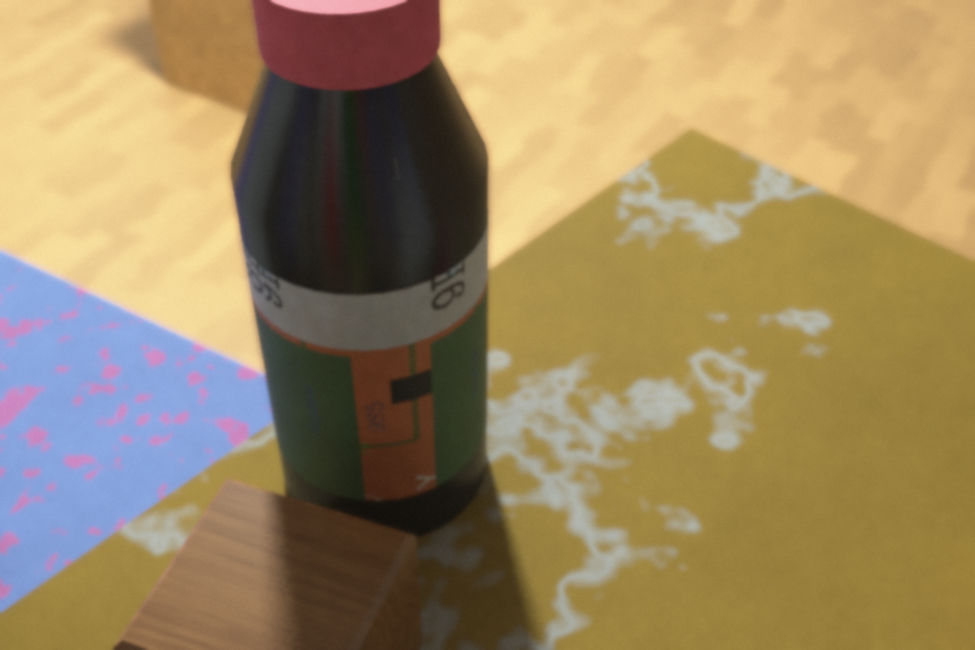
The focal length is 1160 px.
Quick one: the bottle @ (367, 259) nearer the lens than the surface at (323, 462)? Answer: Yes.
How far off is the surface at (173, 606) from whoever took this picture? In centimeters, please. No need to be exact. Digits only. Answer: 19
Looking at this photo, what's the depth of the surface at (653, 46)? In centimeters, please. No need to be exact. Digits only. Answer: 222
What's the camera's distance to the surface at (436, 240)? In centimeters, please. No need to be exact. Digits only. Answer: 20
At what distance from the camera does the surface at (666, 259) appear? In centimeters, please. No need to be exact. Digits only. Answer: 32
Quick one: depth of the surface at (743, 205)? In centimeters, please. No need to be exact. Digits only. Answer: 33
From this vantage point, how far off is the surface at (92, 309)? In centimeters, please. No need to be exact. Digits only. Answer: 30
